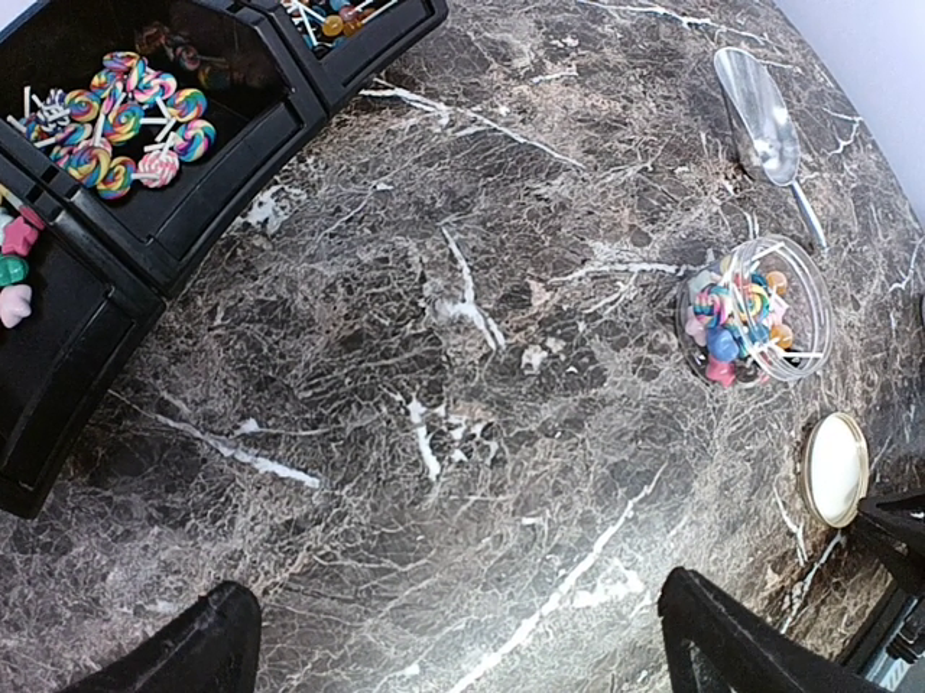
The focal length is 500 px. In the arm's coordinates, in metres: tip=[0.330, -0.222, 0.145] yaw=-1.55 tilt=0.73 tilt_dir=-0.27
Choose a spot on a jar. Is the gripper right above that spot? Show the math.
Jar: pixel (753, 318)
Where the gripper would land: (389, 541)
Gap right in the picture ~ 0.193 m
Gap up in the picture ~ 0.107 m
Picture right, in the arm's axes = (cos(yaw), sin(yaw)) = (cos(-1.55), sin(-1.55)) = (0.021, -1.000)
Picture up, in the arm's axes = (-sin(yaw), cos(yaw)) = (1.000, 0.021)
Move = gap right * picture right + gap up * picture up = 0.193 * (0.021, -1.000) + 0.107 * (1.000, 0.021) = (0.111, -0.191) m
Goal = tip + move = (0.330, -0.222) + (0.111, -0.191) = (0.441, -0.413) m
Length of the move = sqrt(0.111**2 + (-0.191)**2) = 0.221 m
Lined up (within 0.02 m)? 0.221 >= 0.02, so no
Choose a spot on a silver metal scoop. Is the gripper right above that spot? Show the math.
Silver metal scoop: pixel (762, 126)
Where the gripper would land: (389, 541)
Gap right in the picture ~ 0.266 m
Gap up in the picture ~ 0.270 m
Picture right, in the arm's axes = (cos(yaw), sin(yaw)) = (cos(-1.55), sin(-1.55)) = (0.021, -1.000)
Picture up, in the arm's axes = (-sin(yaw), cos(yaw)) = (1.000, 0.021)
Move = gap right * picture right + gap up * picture up = 0.266 * (0.021, -1.000) + 0.270 * (1.000, 0.021) = (0.276, -0.260) m
Goal = tip + move = (0.330, -0.222) + (0.276, -0.260) = (0.606, -0.482) m
Length of the move = sqrt(0.276**2 + (-0.260)**2) = 0.379 m
Lined up (within 0.02 m)? 0.379 >= 0.02, so no
